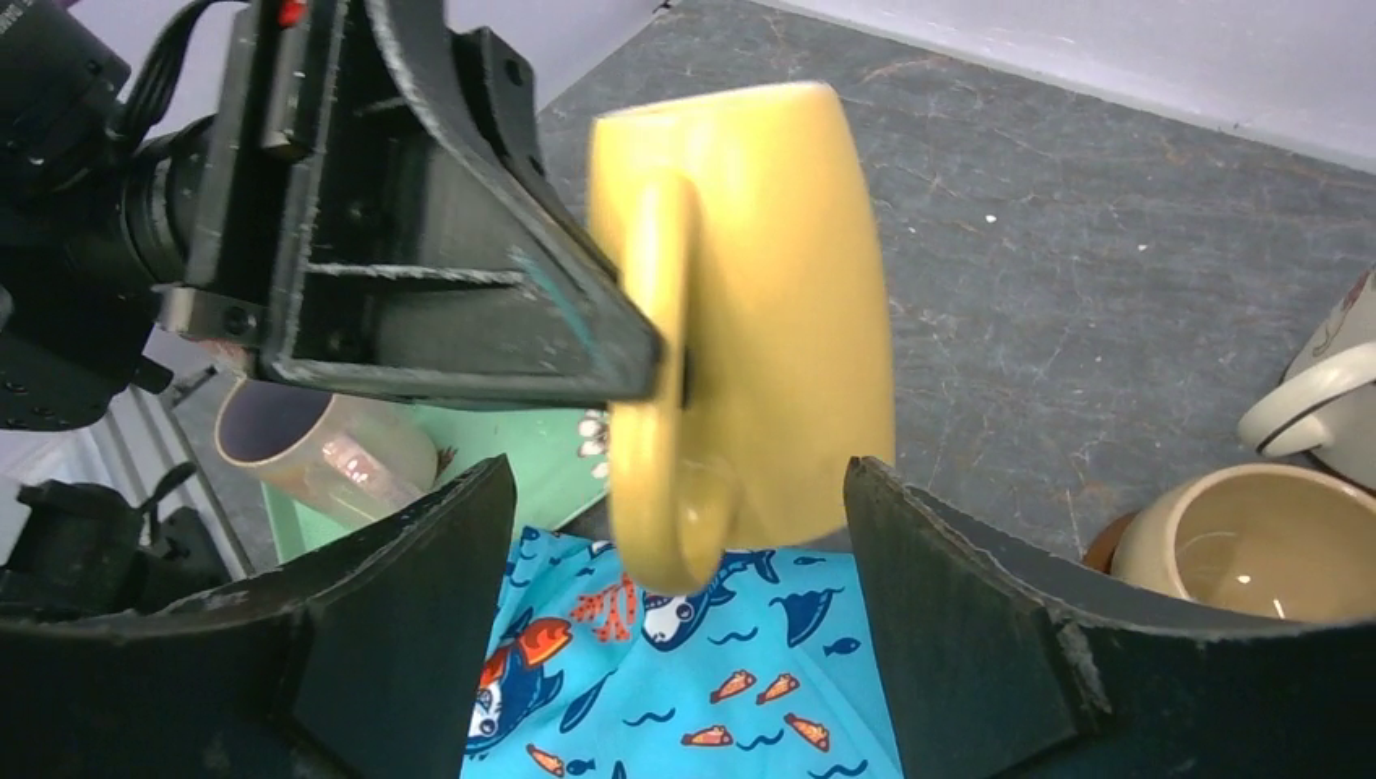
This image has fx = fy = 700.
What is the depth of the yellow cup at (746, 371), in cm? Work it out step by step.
Physical size ≈ 10.1 cm
Opposite edges: (728, 93), (758, 548)
Size in pixels = √((758 − 728)² + (548 − 93)²) = 456 px
Depth = focal length × physical size ÷ size in pixels = 700 × 10.1 ÷ 456 = 15.5 cm
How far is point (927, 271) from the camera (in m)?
0.497
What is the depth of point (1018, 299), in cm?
46.5
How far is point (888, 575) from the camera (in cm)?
11.8
